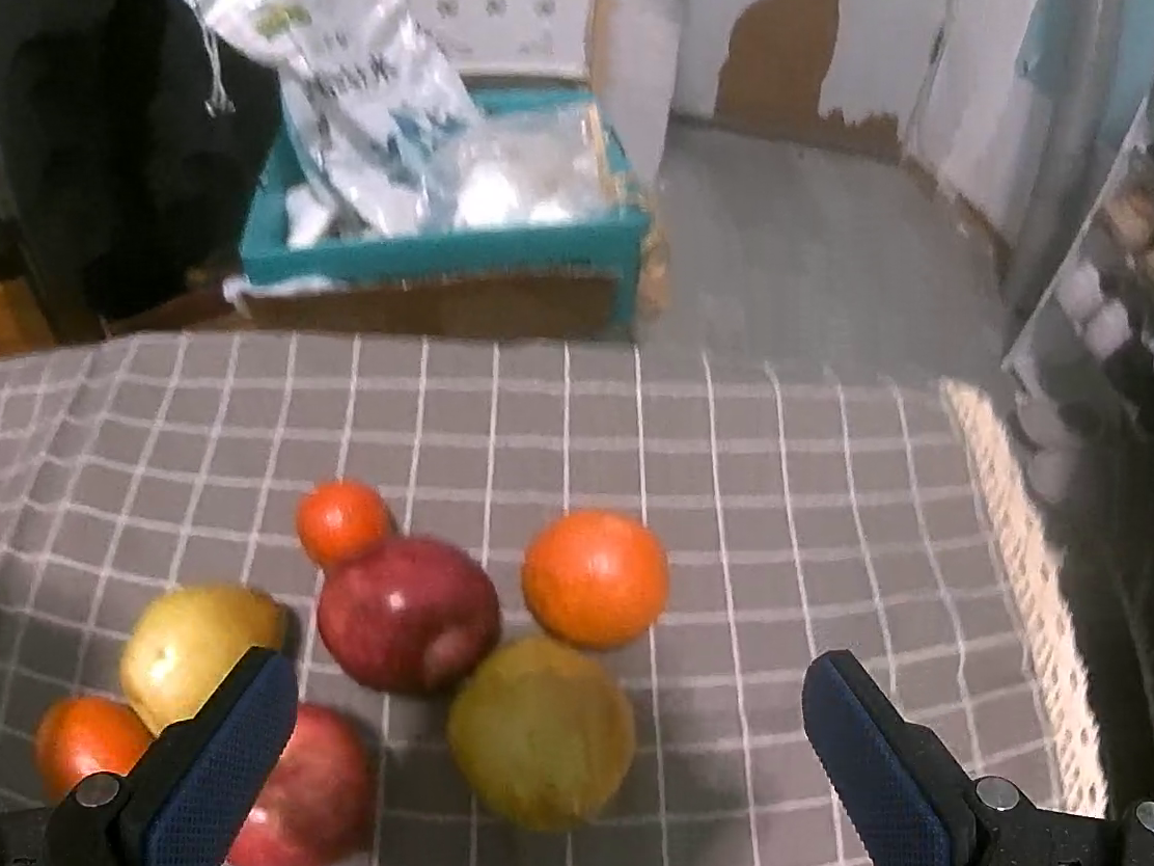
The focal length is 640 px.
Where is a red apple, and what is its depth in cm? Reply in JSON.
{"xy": [410, 614], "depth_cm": 23.3}
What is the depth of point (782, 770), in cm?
25.7
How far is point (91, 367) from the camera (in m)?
0.343
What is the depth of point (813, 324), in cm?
100.5
